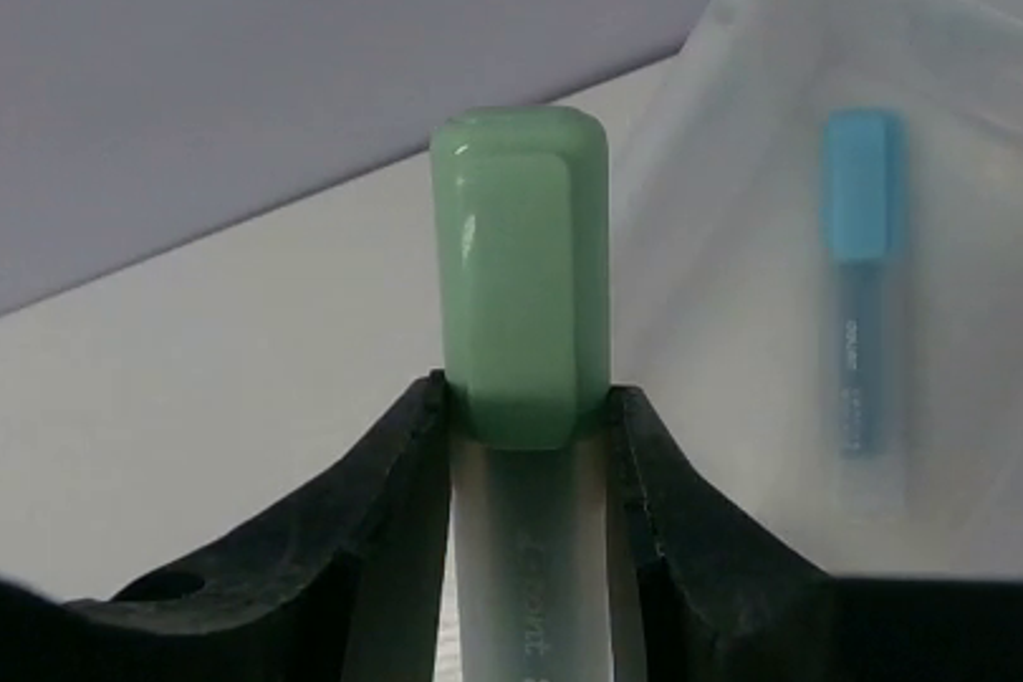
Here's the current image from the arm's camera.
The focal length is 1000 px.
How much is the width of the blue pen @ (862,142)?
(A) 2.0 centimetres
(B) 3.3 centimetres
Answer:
(A)
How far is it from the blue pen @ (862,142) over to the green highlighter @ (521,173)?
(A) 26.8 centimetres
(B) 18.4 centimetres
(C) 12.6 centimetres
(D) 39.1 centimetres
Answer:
(B)
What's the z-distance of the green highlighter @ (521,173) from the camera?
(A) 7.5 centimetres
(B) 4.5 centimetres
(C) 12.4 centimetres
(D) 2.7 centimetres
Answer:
(C)
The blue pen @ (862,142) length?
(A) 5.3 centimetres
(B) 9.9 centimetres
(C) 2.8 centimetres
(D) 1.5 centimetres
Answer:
(B)
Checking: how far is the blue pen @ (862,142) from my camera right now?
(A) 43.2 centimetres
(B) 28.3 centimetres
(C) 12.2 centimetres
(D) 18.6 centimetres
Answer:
(B)
